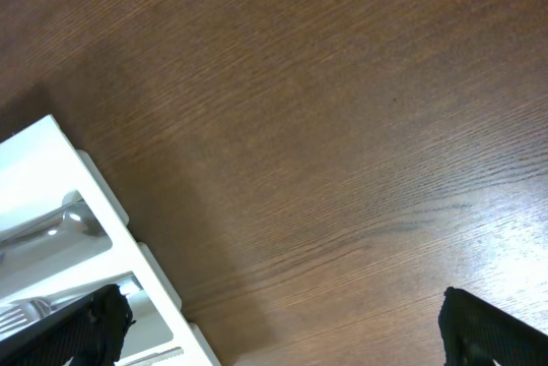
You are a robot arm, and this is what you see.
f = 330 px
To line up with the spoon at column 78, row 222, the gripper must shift left.
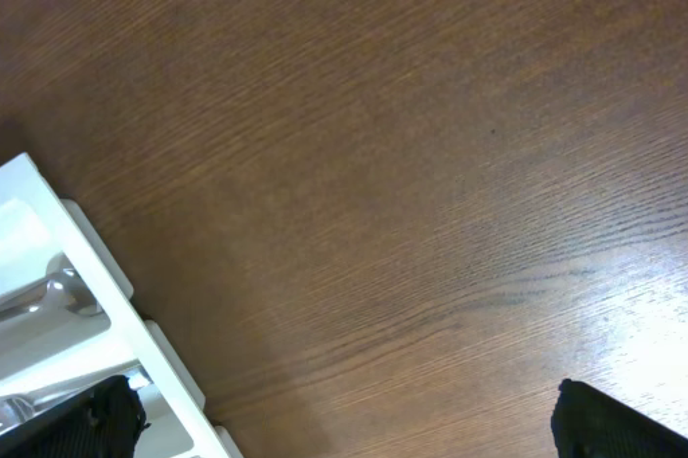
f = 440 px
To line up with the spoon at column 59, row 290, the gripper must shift left.
